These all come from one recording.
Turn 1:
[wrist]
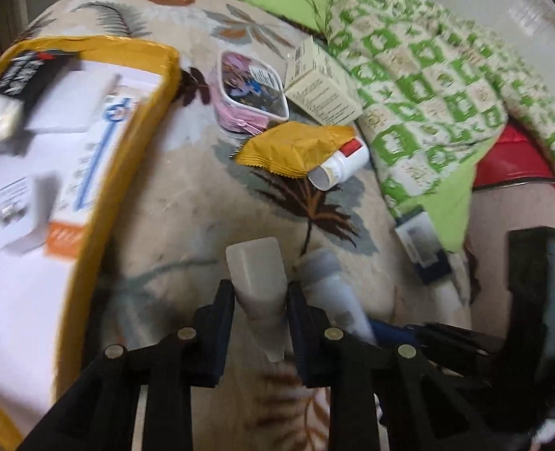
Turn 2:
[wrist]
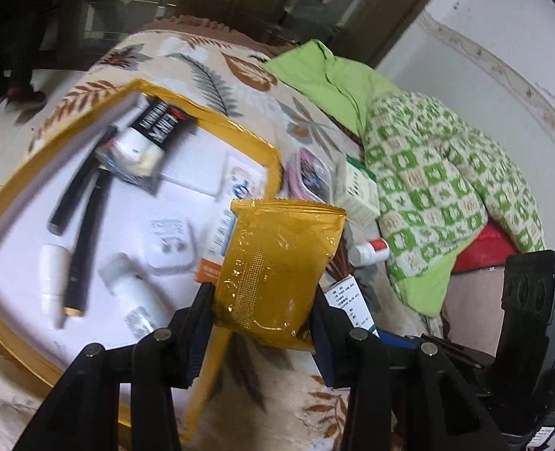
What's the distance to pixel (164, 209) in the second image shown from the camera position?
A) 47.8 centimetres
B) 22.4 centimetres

B) 22.4 centimetres

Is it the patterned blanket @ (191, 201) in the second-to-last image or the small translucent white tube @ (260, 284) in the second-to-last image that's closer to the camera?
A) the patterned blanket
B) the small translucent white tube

B) the small translucent white tube

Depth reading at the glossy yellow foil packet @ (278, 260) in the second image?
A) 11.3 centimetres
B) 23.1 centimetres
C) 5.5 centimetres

A) 11.3 centimetres

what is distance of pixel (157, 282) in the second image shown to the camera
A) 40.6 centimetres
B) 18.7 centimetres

B) 18.7 centimetres

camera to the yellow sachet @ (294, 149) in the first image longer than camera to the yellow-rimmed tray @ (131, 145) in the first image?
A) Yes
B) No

A) Yes

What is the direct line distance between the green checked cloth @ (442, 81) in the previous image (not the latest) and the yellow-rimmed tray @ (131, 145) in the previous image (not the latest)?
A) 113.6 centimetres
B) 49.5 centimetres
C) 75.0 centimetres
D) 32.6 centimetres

D) 32.6 centimetres

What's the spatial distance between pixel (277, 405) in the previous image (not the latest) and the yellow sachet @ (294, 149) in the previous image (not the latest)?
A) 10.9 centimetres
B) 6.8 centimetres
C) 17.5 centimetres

C) 17.5 centimetres

